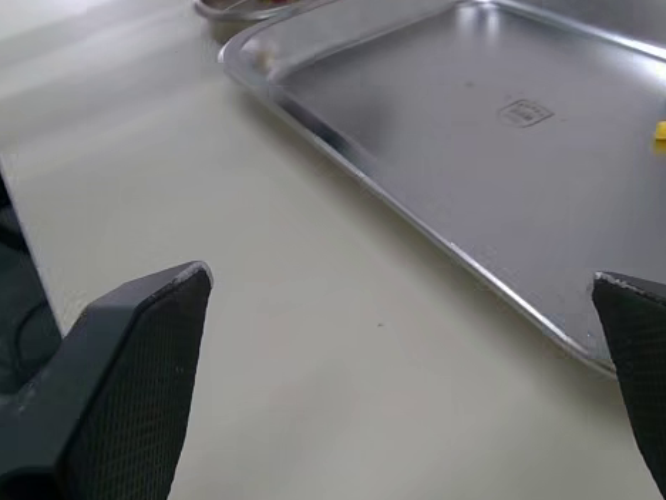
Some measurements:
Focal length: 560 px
Estimate the true distance between pixel x=476, y=167 and pixel x=565, y=108. (in cm) Number only.
6.1

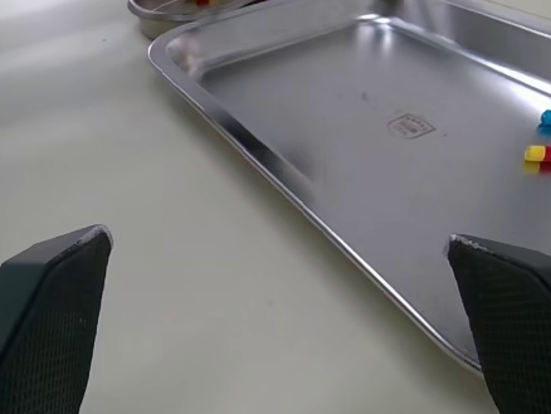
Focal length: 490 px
Estimate the true distance between pixel x=261, y=79 and pixel x=264, y=157. (in cm) Number only.
11.6

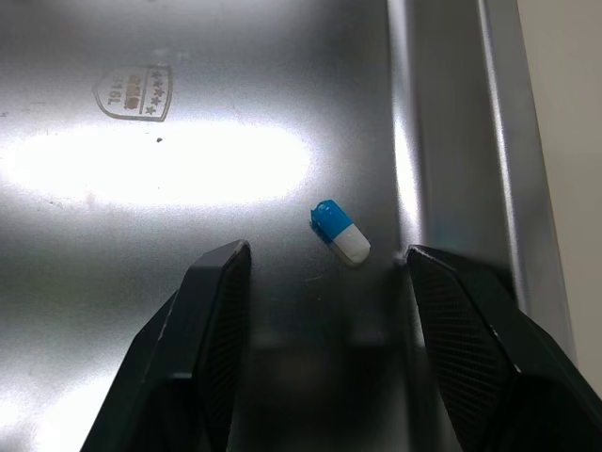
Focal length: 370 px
Estimate the true distance between pixel x=315, y=425 and pixel x=203, y=182. (in cm) Number only.
7.2

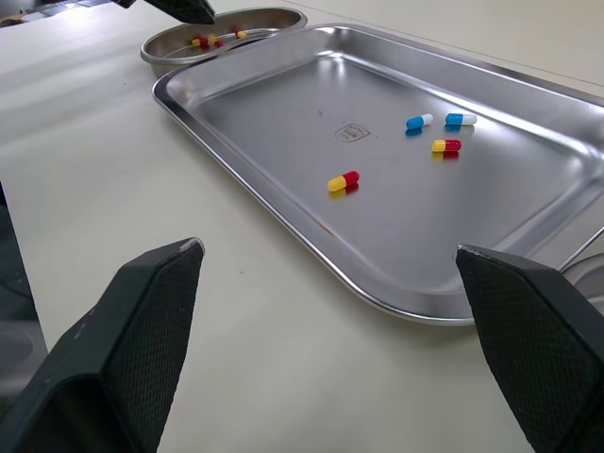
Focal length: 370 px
Estimate the true distance between pixel x=192, y=127 and pixel x=32, y=99. (in cm) Number only.
24.1

